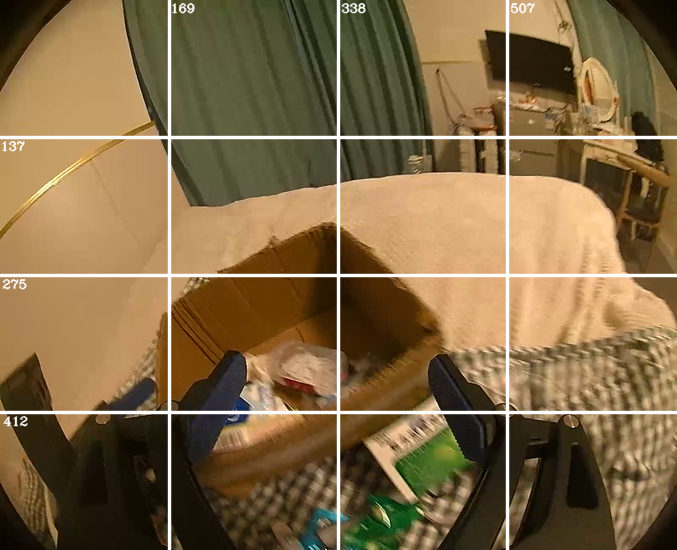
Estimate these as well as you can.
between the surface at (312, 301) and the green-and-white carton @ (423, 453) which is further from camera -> The surface at (312, 301)
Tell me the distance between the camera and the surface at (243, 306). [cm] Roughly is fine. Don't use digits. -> Thirty-six centimetres
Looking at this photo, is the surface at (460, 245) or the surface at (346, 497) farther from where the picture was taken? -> The surface at (460, 245)
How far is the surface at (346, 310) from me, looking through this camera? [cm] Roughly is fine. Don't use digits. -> Forty-one centimetres
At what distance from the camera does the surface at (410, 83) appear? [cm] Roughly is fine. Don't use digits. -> One hundred forty-five centimetres
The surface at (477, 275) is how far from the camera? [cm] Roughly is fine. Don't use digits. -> Thirty-seven centimetres
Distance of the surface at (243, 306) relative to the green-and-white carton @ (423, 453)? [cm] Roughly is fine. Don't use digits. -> Thirty centimetres
